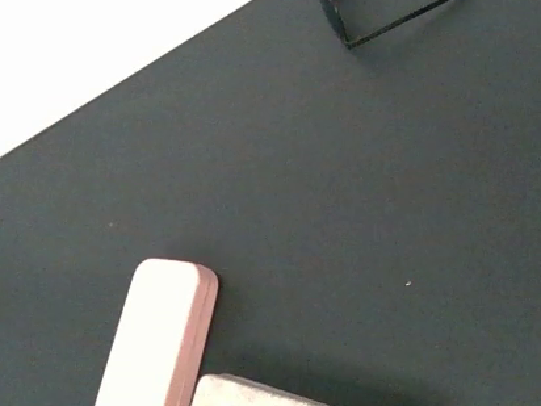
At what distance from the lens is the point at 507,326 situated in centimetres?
30.9

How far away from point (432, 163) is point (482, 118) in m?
0.044

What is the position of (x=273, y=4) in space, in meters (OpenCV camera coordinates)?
(0.005, -0.178, 0.533)

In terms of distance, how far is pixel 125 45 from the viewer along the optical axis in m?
0.606

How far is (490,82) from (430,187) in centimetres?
8.2

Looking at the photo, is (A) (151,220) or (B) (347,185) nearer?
(B) (347,185)

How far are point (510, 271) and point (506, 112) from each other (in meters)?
0.107

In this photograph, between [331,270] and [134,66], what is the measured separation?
1.166 ft

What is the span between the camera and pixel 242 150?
1.595 feet

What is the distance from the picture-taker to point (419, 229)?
0.364m

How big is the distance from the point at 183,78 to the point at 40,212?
0.693 ft

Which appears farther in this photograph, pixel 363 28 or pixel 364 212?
pixel 363 28

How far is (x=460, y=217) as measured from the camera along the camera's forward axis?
350 millimetres

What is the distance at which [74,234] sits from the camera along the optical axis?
58.0 cm

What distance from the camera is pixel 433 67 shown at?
1.327 feet

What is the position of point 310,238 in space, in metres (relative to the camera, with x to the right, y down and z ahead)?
(0.030, 0.026, 0.413)

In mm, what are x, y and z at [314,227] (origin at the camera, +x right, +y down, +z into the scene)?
(33, 18, 414)

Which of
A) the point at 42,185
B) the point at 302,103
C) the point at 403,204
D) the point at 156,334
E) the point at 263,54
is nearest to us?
the point at 403,204

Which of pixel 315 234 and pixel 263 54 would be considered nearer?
pixel 315 234

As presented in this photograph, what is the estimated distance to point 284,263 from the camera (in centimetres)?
41.9

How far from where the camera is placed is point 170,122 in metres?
0.556

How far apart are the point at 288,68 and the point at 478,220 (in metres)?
0.224

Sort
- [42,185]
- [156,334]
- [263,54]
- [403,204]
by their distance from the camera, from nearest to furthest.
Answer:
[403,204] < [156,334] < [263,54] < [42,185]
